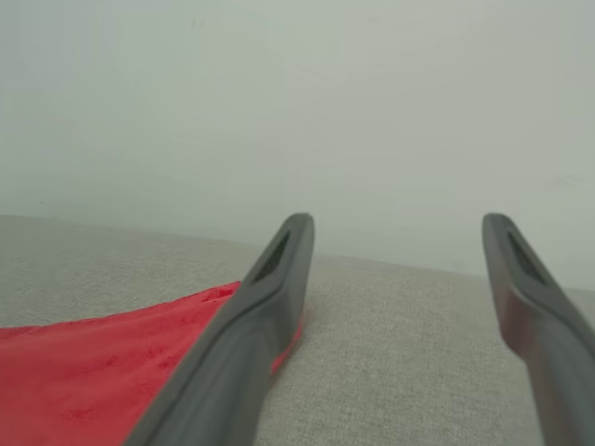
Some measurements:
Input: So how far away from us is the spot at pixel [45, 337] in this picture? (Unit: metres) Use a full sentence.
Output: In this image, the depth of the spot at pixel [45, 337] is roughly 0.356 meters.
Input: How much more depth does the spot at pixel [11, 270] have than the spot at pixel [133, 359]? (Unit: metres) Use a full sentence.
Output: The spot at pixel [11, 270] sits deeper in the scene than the spot at pixel [133, 359], by 0.187 meters.
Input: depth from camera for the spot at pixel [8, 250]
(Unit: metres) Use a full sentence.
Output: In this image, the depth of the spot at pixel [8, 250] is roughly 0.551 meters.
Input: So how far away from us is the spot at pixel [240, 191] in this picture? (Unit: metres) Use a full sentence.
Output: The spot at pixel [240, 191] is at a depth of 0.736 meters.
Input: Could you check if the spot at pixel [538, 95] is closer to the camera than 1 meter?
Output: yes
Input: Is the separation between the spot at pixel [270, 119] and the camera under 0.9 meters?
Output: yes
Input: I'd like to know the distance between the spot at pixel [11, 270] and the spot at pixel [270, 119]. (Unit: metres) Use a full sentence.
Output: Measured in 3D, the distance from the spot at pixel [11, 270] to the spot at pixel [270, 119] is 0.361 meters.
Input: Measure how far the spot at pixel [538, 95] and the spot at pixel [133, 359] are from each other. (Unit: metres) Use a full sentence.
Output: The spot at pixel [133, 359] lies at a distance from the spot at pixel [538, 95] of about 0.529 meters.
